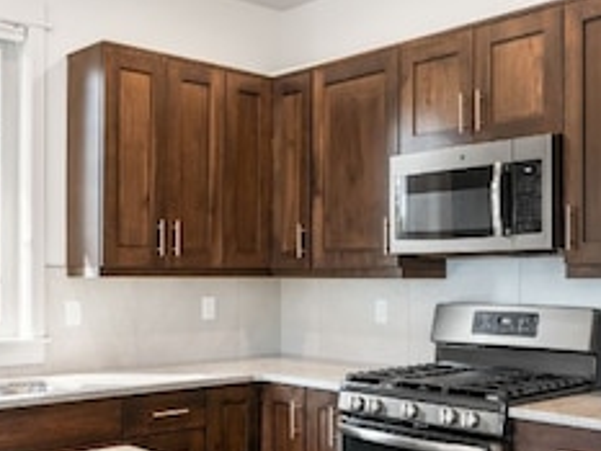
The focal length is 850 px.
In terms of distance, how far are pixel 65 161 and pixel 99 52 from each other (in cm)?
51

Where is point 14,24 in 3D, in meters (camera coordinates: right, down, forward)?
(-1.21, -0.85, 3.76)

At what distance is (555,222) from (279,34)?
2.30 m

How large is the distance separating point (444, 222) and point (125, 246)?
1.34 metres

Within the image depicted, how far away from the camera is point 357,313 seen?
421cm

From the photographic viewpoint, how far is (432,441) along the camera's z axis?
2897 millimetres

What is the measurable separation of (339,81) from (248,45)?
923mm

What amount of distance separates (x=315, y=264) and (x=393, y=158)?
667mm

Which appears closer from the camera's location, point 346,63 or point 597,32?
point 597,32

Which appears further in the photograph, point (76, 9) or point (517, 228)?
point (76, 9)

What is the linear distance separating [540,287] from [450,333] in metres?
0.46

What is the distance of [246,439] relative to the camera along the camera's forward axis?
3.71 m

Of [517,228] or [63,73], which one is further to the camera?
[63,73]

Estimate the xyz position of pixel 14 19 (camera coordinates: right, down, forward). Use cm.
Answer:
(-120, -87, 374)

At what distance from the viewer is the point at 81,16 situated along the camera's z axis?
397 centimetres

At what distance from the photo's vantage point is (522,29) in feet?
10.5

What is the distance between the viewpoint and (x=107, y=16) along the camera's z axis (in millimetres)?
4060

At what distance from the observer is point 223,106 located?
4.02 m

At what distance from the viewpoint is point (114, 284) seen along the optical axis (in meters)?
4.02

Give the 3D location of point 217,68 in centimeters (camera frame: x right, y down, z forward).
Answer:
(-37, -72, 401)

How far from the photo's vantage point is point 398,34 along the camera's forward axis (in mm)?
4119
